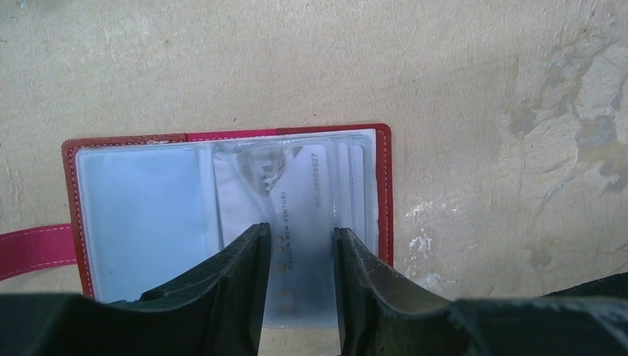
Pixel (353, 44) lies at roughly 16.0 centimeters from the camera.
Pixel (448, 51) lies at roughly 16.4 centimeters from the camera.
Pixel (463, 133) lies at roughly 17.1 centimeters from the camera.
Pixel (254, 309) lies at roughly 11.0 centimeters from the camera.
Pixel (484, 277) lies at roughly 18.4 centimeters from the camera.
Pixel (524, 250) lies at roughly 18.4 centimeters from the camera.
The depth of pixel (411, 260) is 17.8 centimeters.
Going straight from pixel (411, 260) to pixel (254, 309) covers 10.1 centimeters.
